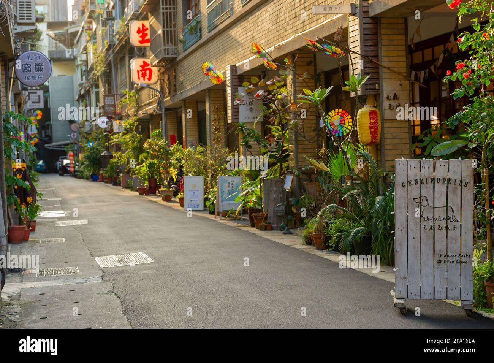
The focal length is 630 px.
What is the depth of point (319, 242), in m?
11.523
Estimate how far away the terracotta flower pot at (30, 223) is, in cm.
1589.8
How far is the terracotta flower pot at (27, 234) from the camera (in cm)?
1406.2
